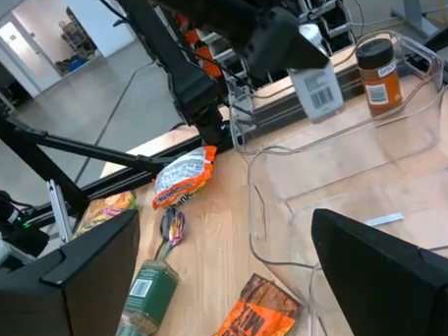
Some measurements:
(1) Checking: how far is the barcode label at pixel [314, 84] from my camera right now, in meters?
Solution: 0.361 meters
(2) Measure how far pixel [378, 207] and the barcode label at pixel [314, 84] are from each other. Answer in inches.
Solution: 6.6 inches
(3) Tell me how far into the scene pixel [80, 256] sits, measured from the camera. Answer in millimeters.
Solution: 67 millimeters
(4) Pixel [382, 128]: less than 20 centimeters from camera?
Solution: no
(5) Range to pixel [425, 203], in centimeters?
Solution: 37.6 centimeters
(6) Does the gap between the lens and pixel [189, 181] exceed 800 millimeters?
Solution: no
